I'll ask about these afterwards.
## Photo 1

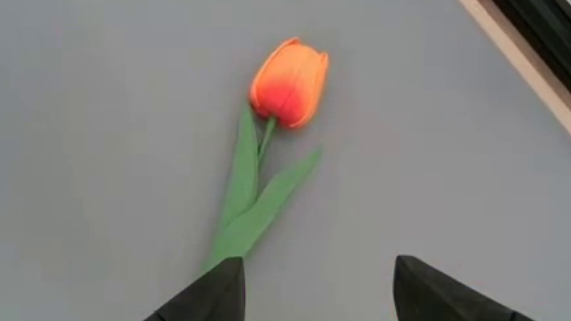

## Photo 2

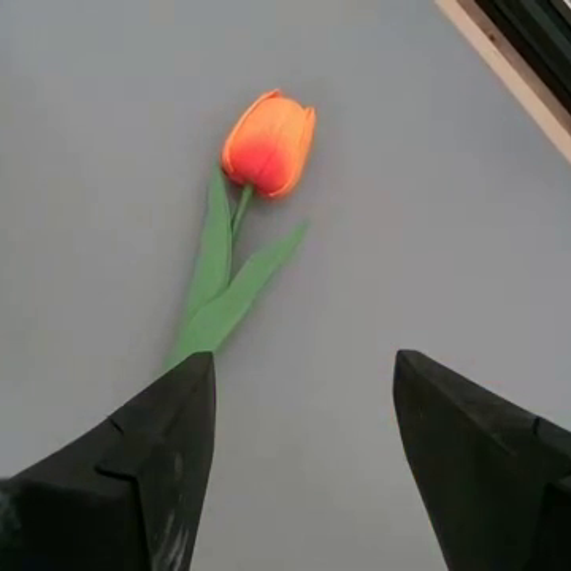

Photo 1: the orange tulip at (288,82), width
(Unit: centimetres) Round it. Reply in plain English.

Around 3 centimeters across.

